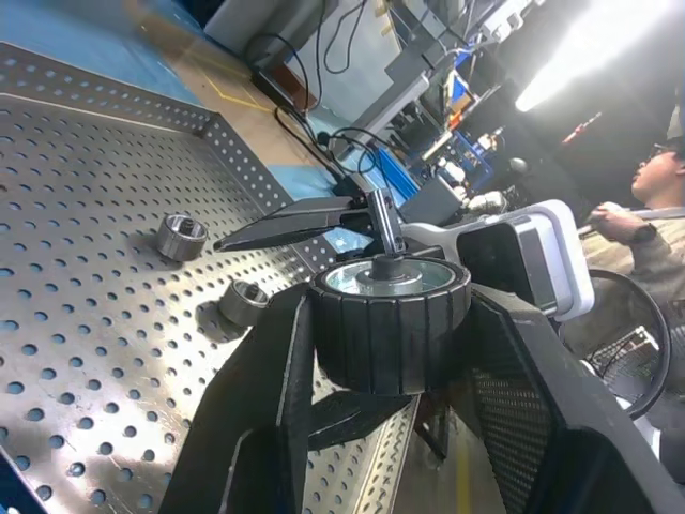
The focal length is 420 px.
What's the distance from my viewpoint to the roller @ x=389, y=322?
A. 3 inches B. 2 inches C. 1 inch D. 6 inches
A

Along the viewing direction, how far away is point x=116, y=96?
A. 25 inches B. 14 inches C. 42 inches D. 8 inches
B

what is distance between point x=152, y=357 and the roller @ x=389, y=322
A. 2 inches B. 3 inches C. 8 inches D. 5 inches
C

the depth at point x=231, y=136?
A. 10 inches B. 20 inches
B

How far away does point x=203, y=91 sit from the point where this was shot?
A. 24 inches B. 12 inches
A

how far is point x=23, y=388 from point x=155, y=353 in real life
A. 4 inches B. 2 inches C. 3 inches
C

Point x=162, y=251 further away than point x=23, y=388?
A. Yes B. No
A

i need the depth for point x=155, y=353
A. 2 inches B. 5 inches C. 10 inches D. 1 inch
C

